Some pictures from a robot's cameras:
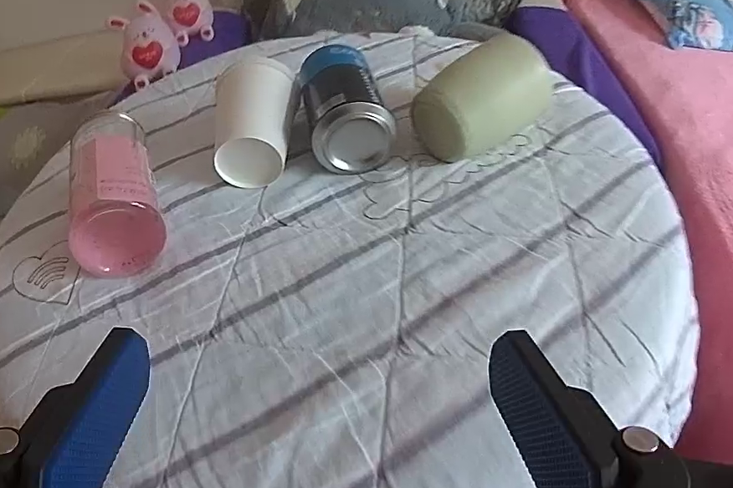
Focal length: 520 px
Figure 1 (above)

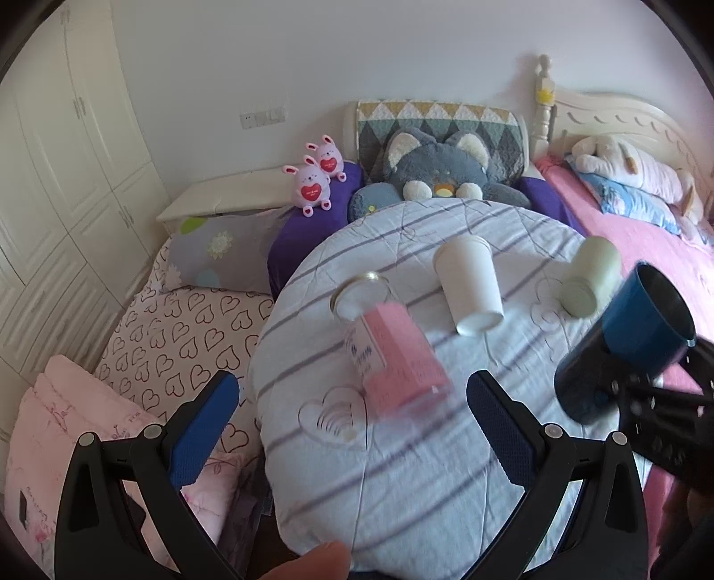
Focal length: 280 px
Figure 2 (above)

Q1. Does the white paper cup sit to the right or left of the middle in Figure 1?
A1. left

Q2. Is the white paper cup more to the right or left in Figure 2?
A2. right

